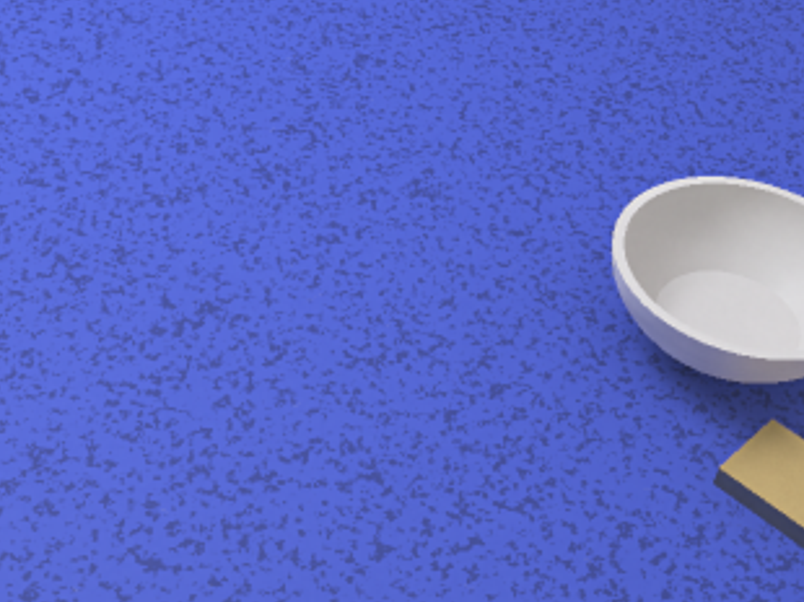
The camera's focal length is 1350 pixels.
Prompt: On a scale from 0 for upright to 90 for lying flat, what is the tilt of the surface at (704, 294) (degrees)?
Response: 90

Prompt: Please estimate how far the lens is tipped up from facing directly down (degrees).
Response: 47

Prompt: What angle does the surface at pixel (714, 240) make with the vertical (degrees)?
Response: 41

